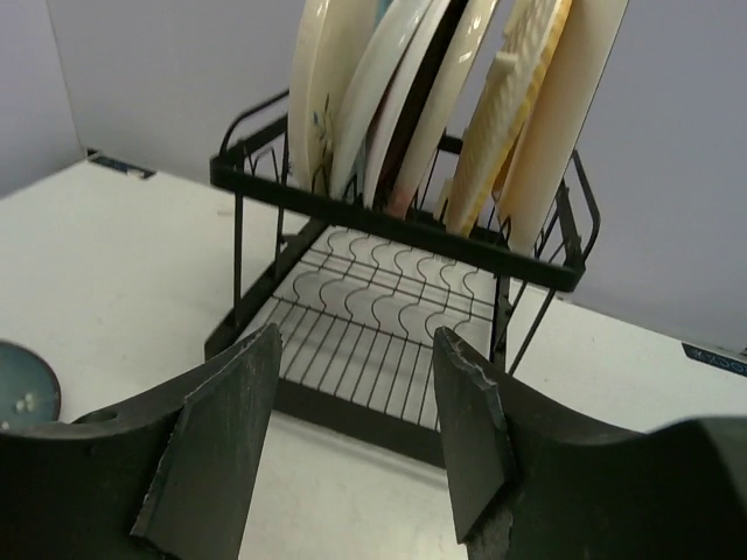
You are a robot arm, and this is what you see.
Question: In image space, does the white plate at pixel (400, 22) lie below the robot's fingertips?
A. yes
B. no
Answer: B. no

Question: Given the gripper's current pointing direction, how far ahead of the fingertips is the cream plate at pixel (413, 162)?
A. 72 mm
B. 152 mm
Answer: B. 152 mm

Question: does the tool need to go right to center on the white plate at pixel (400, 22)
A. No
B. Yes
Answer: B. Yes

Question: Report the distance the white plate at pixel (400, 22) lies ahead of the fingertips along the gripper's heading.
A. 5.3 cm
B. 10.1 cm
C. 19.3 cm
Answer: C. 19.3 cm

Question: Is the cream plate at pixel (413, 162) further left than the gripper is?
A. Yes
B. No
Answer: B. No

